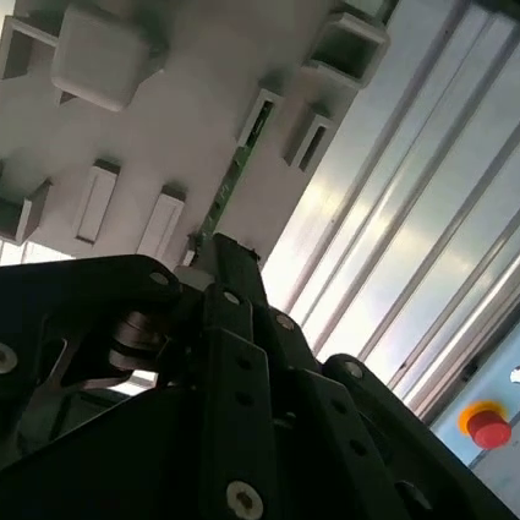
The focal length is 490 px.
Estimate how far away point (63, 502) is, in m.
0.063
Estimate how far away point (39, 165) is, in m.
0.321
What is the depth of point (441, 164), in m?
0.324
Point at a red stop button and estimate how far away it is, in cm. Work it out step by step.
Pixel: (487, 427)
Edges: (474, 415), (503, 445)
Size in pixels = √((503 − 474)² + (445 − 415)²) = 42 px
Actual size ≈ 3.1 cm
Distance from the camera = focal length × actual size / size in pixels = 490 × 3.1 / 42 = 36.2 cm
